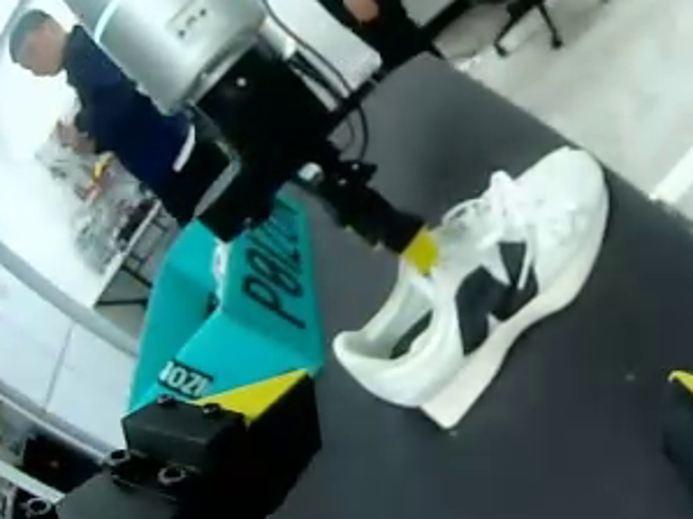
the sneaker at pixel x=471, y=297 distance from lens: 383 millimeters
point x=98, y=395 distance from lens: 3017 millimeters
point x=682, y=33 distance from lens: 1414 millimeters
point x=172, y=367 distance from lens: 586 millimeters
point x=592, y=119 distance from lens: 1591 millimeters
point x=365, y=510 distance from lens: 444 millimeters
